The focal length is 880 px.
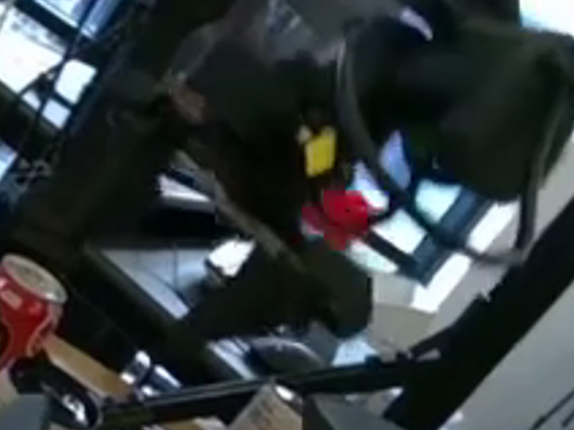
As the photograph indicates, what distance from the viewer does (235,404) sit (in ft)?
2.423

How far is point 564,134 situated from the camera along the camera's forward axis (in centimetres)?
43.6

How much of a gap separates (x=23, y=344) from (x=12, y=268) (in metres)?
0.056

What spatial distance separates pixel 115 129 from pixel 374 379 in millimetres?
301

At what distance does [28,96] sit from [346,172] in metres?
0.677

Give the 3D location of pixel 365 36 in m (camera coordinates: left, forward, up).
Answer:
(-0.036, 0.470, 0.089)

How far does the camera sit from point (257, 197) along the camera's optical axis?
458 mm

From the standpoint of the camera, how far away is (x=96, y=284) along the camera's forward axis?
3.192 feet

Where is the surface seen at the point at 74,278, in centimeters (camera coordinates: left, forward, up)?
(24.1, 97.8, -7.2)

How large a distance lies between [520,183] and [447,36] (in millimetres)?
79

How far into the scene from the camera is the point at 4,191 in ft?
2.204

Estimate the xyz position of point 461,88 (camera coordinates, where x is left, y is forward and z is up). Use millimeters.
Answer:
(-73, 419, 55)

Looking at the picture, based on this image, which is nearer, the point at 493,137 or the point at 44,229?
the point at 493,137

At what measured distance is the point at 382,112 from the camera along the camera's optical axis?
0.460 meters

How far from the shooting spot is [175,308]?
39.02 inches

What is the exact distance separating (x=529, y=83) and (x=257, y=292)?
0.501ft

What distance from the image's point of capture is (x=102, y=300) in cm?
97.2

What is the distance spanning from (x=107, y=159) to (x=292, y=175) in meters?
0.239

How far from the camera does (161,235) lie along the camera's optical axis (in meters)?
1.194
